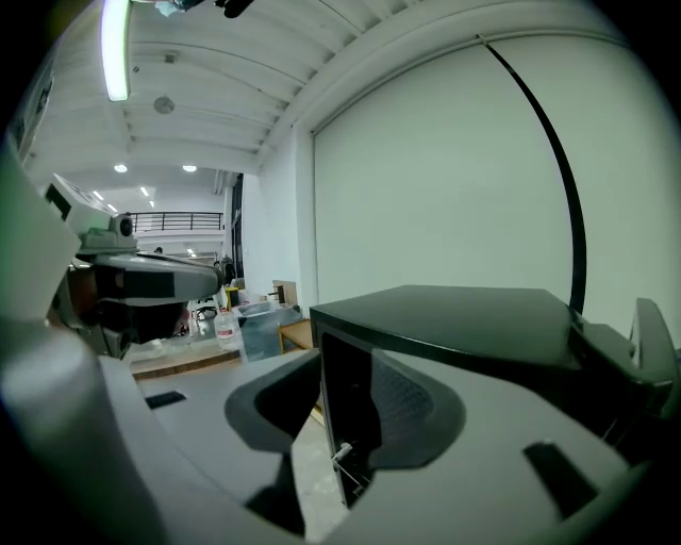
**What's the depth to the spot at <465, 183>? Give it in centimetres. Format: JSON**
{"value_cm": 64.3}

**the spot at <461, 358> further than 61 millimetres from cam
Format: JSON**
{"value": true}

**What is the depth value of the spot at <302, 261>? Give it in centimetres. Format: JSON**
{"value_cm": 141.2}

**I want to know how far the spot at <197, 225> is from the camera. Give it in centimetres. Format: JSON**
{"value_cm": 477.0}

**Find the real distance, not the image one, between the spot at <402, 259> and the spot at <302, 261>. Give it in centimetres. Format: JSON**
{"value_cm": 86.6}

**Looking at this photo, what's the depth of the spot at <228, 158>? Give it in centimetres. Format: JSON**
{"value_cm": 176.5}

